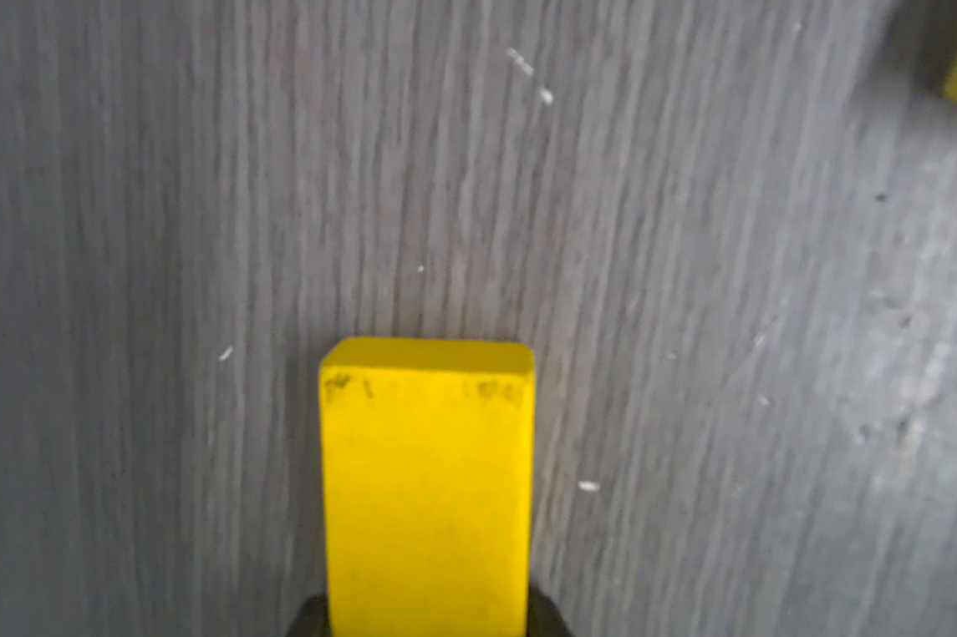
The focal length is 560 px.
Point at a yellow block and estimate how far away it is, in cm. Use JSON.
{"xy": [423, 405], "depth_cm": 7.1}
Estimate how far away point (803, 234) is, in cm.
7.3
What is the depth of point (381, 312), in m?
0.09
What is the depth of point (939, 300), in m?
0.07
